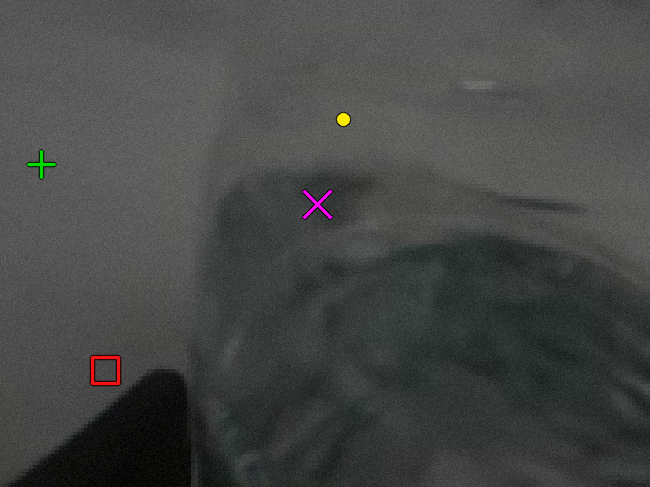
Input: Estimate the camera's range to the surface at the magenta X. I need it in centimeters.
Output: 27.8cm
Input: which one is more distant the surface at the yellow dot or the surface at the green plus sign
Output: the surface at the yellow dot
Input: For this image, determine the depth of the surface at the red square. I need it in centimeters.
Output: 20.6cm
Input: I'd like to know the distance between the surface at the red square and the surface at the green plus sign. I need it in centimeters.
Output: 10.7cm
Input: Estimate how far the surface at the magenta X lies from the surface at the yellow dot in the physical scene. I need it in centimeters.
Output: 7.5cm
